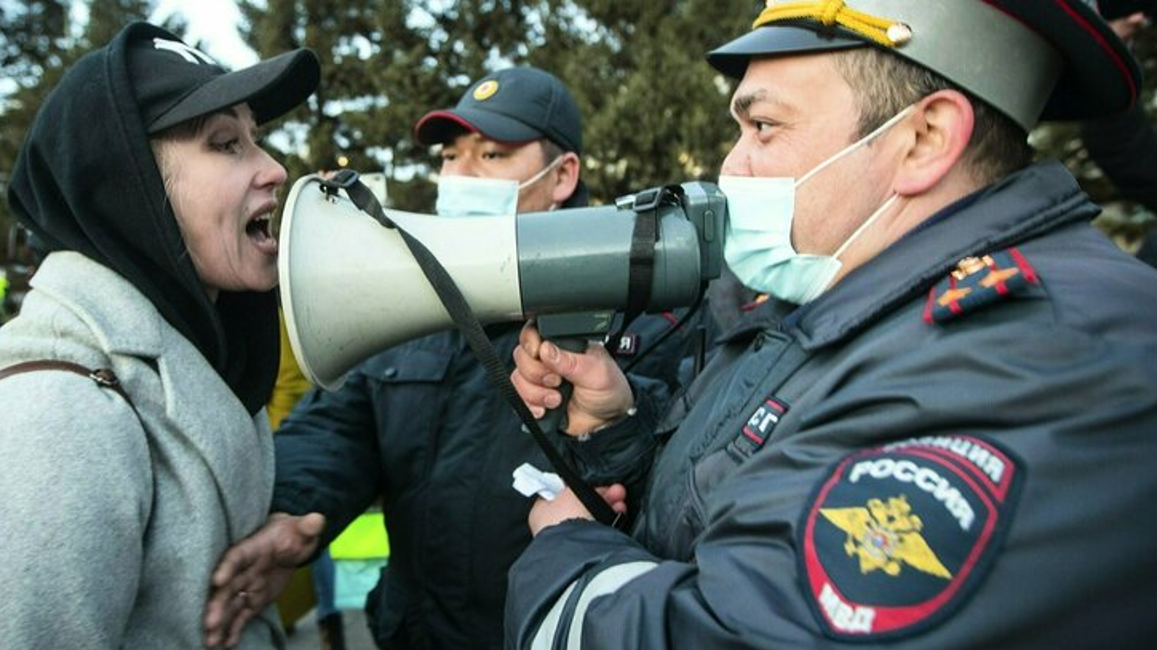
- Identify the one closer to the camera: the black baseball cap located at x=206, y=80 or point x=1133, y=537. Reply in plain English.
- The closer one is point x=1133, y=537.
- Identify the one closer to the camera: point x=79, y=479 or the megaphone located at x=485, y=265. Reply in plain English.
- The closer one is point x=79, y=479.
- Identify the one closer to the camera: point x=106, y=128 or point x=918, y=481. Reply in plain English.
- The closer one is point x=918, y=481.
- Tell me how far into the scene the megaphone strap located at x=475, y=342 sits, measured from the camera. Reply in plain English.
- Somewhere near 660 mm.
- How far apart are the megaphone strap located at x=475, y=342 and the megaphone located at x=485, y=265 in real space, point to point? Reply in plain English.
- Approximately 57 mm.
